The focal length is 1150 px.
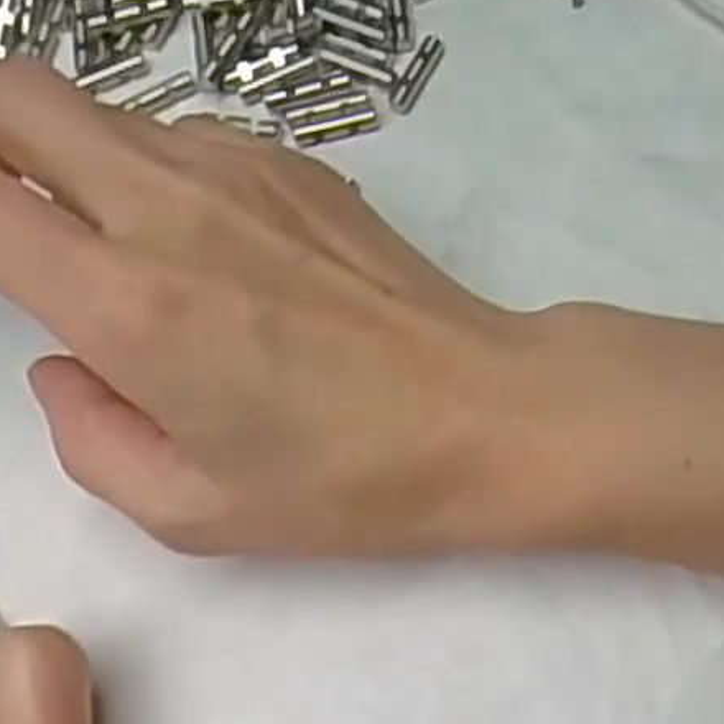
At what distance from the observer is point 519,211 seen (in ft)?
0.869

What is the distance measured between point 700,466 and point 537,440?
0.096 ft

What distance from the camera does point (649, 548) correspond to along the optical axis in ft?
0.686

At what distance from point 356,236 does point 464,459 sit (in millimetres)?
49

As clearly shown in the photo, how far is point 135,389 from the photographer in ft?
0.668

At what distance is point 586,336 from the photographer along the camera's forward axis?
0.711ft

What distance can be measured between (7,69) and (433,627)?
13.4cm

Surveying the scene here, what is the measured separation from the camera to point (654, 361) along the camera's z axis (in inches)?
8.32

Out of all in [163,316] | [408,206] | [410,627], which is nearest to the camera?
[163,316]

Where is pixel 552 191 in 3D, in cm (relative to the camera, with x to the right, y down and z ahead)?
(4.4, -3.9, 26.6)

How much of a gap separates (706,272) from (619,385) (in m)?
0.063

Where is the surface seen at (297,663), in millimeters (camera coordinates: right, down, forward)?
(-14, 63, 241)

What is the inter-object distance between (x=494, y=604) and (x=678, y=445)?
2.37 inches

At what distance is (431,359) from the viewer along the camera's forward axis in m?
0.211

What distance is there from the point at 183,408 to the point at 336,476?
1.17 inches

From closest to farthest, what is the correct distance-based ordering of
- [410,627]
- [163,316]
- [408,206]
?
[163,316] < [410,627] < [408,206]

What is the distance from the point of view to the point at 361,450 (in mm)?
209

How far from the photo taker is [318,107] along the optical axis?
0.282m

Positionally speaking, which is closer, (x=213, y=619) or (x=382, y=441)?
(x=382, y=441)

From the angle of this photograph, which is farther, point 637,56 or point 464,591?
point 637,56

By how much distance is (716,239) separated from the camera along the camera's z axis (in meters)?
0.258

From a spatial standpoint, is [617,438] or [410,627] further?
[410,627]

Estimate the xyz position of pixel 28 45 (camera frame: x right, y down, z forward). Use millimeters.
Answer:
(-81, -78, 304)
